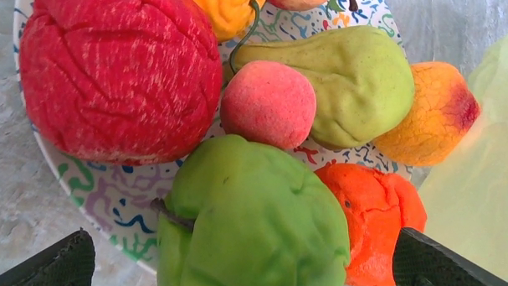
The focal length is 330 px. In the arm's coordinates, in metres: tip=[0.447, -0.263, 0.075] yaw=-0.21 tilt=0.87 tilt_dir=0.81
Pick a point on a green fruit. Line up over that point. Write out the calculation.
Green fruit: pixel (253, 237)
Where the gripper would land: (243, 247)
Gap right in the image ~ 0.000 m
Gap up in the image ~ 0.003 m
Image right, in the arm's axes = (cos(yaw), sin(yaw)) = (cos(-0.21), sin(-0.21)) = (0.978, -0.208)
Image up, in the arm's axes = (-sin(yaw), cos(yaw)) = (0.208, 0.978)
Move = gap right * image right + gap up * image up = 0.000 * (0.978, -0.208) + 0.003 * (0.208, 0.978) = (0.001, 0.003) m
New position = tip + move = (0.447, -0.263) + (0.001, 0.003) = (0.448, -0.260) m
Length of the move = sqrt(0.001**2 + 0.003**2) = 0.003 m
Lined up before the move (within 0.02 m)? 0.003 < 0.02, so yes
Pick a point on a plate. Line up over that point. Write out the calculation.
Plate: pixel (106, 193)
Where the gripper would land: (243, 247)
Gap right in the image ~ -0.029 m
Gap up in the image ~ 0.018 m
Image right, in the arm's axes = (cos(yaw), sin(yaw)) = (cos(-0.21), sin(-0.21)) = (0.978, -0.208)
Image up, in the arm's axes = (-sin(yaw), cos(yaw)) = (0.208, 0.978)
Move = gap right * image right + gap up * image up = -0.029 * (0.978, -0.208) + 0.018 * (0.208, 0.978) = (-0.025, 0.024) m
New position = tip + move = (0.447, -0.263) + (-0.025, 0.024) = (0.422, -0.239) m
Length of the move = sqrt((-0.025)**2 + 0.024**2) = 0.035 m
Lined up before the move (within 0.02 m)? 0.035 >= 0.02, so no
